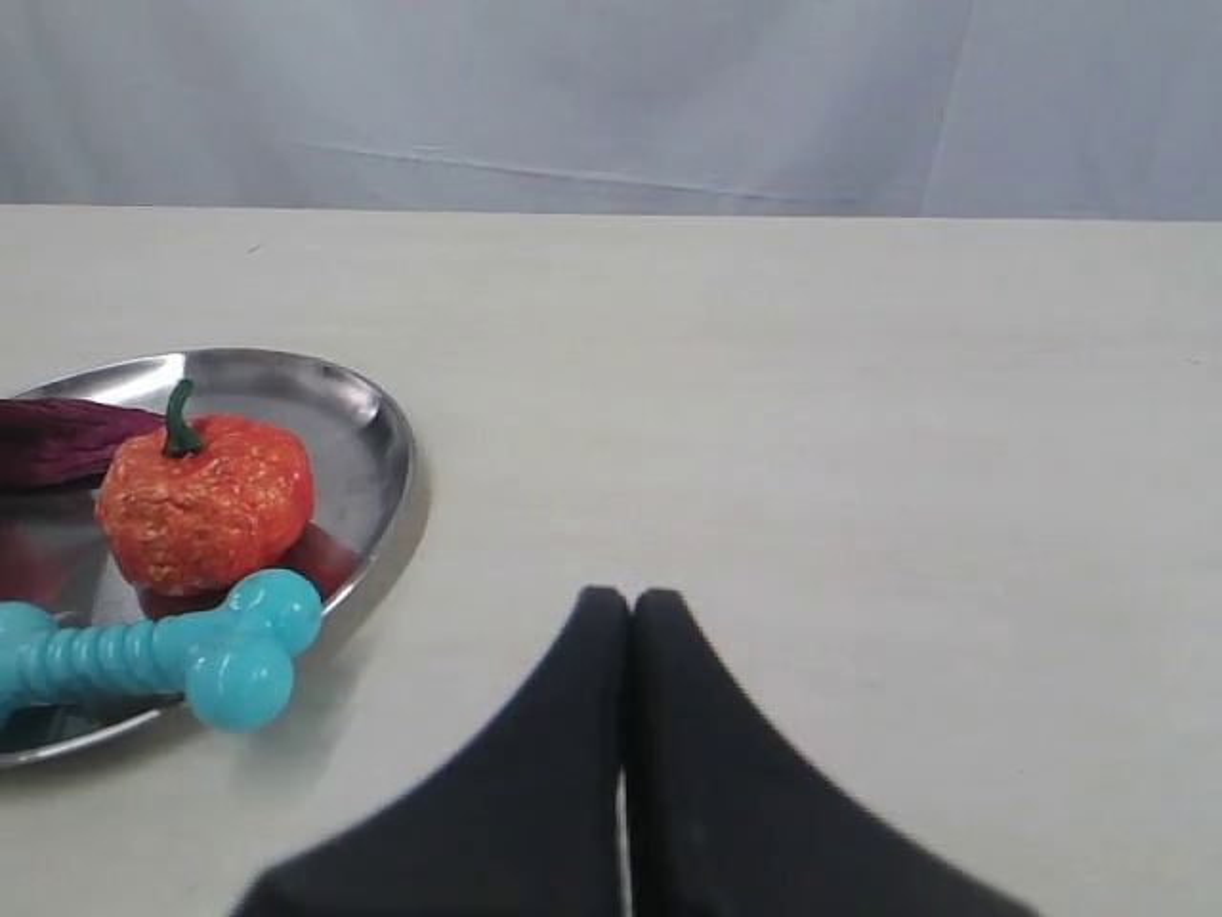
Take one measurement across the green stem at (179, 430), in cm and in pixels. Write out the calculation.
Physical size: about 2.6 cm
Edges: (172, 393), (184, 455)
Size in the image = sqrt((184 - 172)^2 + (455 - 393)^2) = 63 px
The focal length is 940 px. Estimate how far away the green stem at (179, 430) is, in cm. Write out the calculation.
Distance from the camera = focal length * physical size / size in the image = 940 * 2.6 / 63 = 38.8 cm
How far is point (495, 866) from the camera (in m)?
0.06
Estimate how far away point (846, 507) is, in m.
0.40
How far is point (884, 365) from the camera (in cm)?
49.6
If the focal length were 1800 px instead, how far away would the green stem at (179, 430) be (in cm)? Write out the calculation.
Distance from the camera = focal length * physical size / size in the image = 1800 * 2.6 / 63 = 74.3 cm
